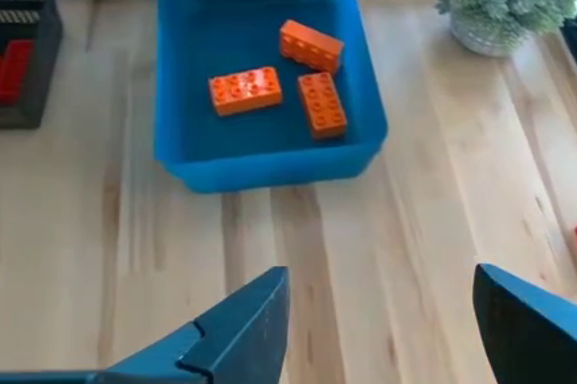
Is the small orange studded plastic brick located at (320, 101) inside the sphere of radius 10 cm centered on the gripper fingertips? Write 1 for yes and 0 for no.
0
In the picture, does the blue tray located at (274, 142) sit to the left or to the right of the jaws of the gripper?
Left.
Is advancing the gripper 70 cm enough to take its fingertips past the blue tray located at (274, 142)? Write 1 for yes and 0 for no.
1
